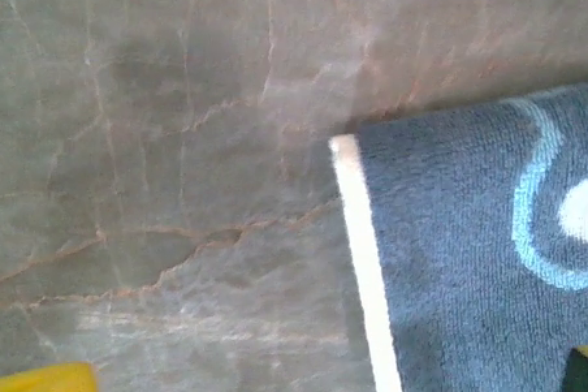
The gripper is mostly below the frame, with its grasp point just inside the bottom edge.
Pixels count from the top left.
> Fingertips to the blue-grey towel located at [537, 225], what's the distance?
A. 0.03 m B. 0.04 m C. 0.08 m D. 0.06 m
C.
